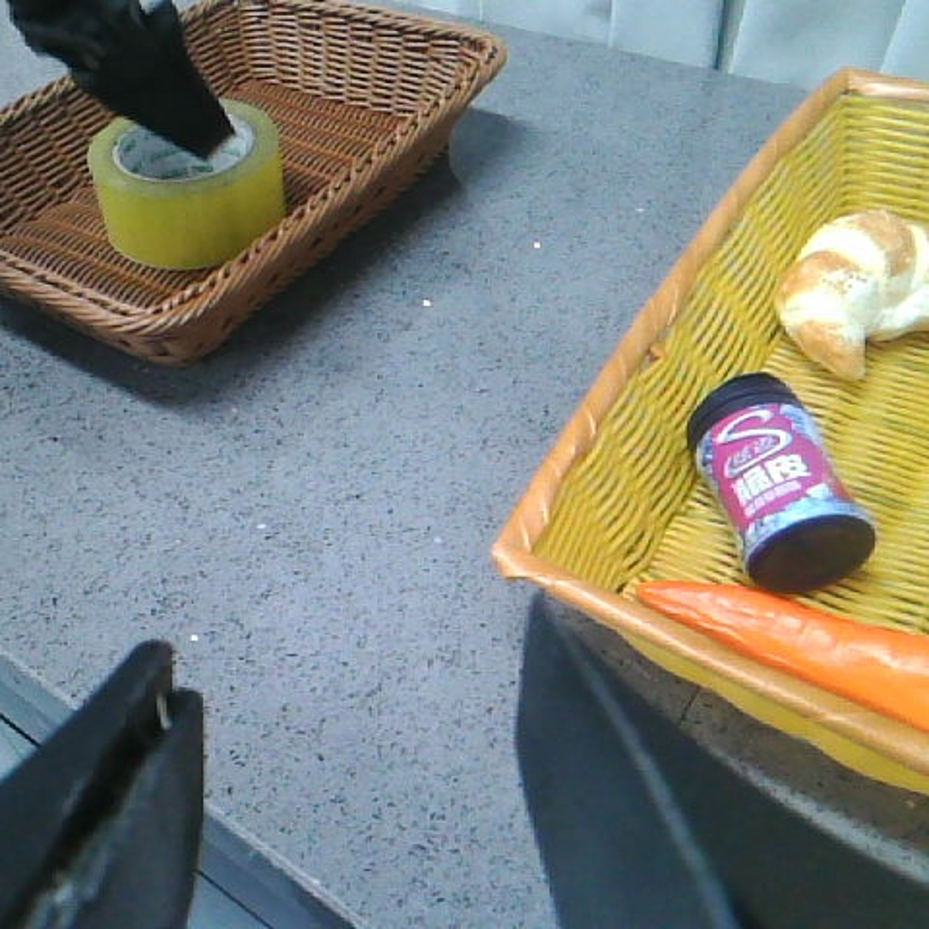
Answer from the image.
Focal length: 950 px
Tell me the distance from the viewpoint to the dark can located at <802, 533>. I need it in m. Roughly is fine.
The dark can located at <802, 533> lies at roughly 0.35 m from the camera.
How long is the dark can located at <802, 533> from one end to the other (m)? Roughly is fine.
In real life, the dark can located at <802, 533> is about 0.09 m long.
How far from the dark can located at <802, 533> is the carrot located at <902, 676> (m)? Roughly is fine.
distance from the carrot located at <902, 676> to the dark can located at <802, 533> is roughly 0.06 m
